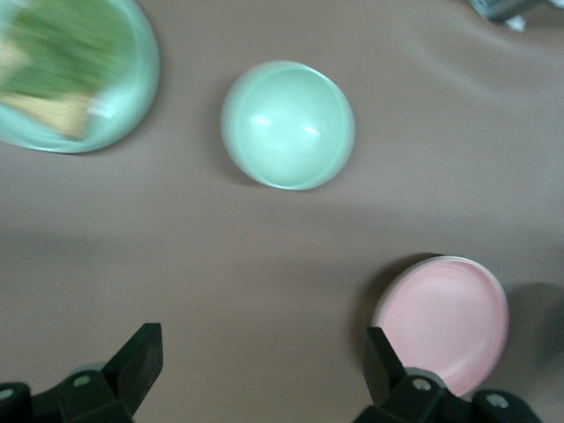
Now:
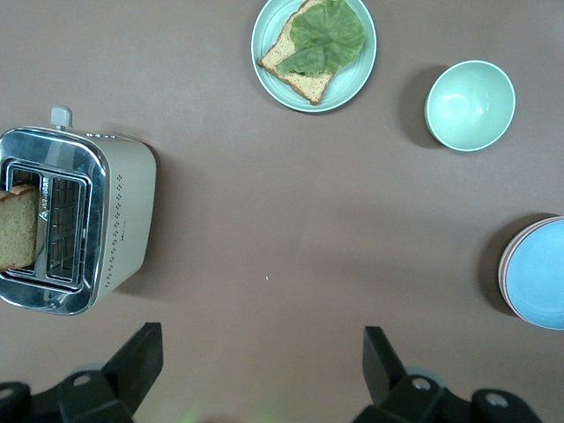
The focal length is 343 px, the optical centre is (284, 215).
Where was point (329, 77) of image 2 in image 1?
[89, 98]
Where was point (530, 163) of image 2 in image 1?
[393, 193]
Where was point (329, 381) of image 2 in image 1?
out of view
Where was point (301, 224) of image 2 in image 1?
[91, 314]
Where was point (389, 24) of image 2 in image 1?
[176, 21]
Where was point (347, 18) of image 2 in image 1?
[103, 13]
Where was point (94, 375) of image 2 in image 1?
on the gripper
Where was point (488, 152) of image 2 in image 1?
[338, 183]
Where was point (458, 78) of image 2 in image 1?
[277, 91]
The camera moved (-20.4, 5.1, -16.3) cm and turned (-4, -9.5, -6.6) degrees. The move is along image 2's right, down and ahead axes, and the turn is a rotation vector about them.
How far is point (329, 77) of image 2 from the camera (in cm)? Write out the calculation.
Same point in image 1: (89, 98)
Lens distortion: small
With the camera's turn undone = (89, 98) rotated by (4, 9.5, 6.6) degrees = (169, 63)
Parallax in x = 169 - 329 = -160 px
Pixels from centre = 169 - 284 = -115 px
Depth = (focal length * move right - pixels from centre * move ahead) / parallax = (343 * (-20.4) - (-115) * (-16.3)) / (-160) = (-6997.2 - 1874.5) / (-160) = -8871.7 / (-160) = 55.4 cm
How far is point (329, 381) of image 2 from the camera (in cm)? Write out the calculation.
Same point in image 1: out of view, so can't triangulate
Depth: about 66.6 cm
